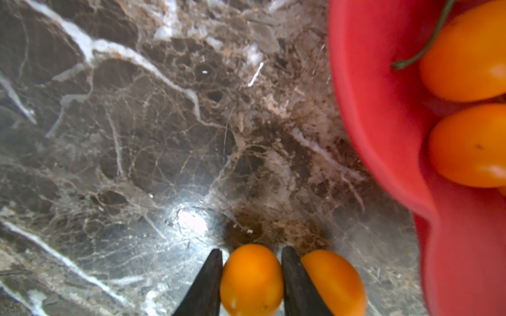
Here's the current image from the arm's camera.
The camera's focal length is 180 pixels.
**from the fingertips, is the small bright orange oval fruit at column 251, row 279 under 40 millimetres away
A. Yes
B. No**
A. Yes

